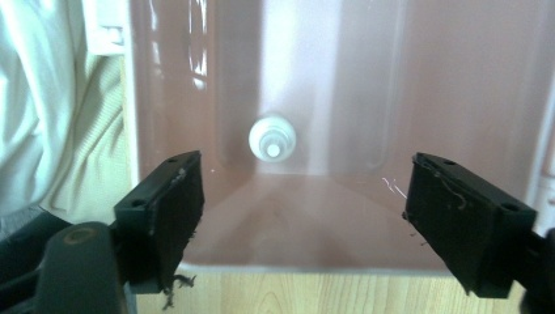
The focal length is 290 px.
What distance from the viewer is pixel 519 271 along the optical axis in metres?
0.07

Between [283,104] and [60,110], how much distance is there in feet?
0.61

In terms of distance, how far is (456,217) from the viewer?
0.253 feet

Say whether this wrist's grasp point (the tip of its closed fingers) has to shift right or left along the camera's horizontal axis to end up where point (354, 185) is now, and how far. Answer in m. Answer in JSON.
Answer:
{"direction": "right", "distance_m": 0.057}

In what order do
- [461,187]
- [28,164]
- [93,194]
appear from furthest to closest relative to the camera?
[93,194] → [28,164] → [461,187]

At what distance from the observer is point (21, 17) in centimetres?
20.3

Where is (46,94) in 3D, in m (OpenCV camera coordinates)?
(-0.183, -0.049, 0.224)

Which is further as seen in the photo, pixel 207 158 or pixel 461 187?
pixel 207 158

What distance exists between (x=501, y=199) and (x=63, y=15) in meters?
0.29

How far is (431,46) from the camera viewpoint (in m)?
0.21

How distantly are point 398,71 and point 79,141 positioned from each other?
0.934 ft

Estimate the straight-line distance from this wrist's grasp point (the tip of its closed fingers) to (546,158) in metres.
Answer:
0.11

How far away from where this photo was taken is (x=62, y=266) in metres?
0.05

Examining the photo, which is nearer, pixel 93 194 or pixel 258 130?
pixel 258 130

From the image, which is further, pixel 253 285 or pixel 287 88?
pixel 253 285

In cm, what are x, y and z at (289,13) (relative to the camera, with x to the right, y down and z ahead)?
(1.0, -10.7, 21.2)

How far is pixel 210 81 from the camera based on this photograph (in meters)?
0.22

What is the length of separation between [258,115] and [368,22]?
0.11 metres

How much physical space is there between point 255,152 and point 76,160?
173mm

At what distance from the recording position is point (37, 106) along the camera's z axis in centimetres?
22.5

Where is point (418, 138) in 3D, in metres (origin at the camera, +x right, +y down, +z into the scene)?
(0.109, -0.014, 0.218)

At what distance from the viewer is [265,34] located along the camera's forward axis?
215 millimetres

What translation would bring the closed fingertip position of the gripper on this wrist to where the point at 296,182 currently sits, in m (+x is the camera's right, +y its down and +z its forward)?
(0.007, 0.015, 0.126)

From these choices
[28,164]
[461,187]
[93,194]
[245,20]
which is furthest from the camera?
[93,194]

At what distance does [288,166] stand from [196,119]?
0.271 ft

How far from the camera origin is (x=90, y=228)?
0.06 metres

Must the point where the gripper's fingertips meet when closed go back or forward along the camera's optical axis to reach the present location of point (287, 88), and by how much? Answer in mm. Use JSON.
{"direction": "forward", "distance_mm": 112}
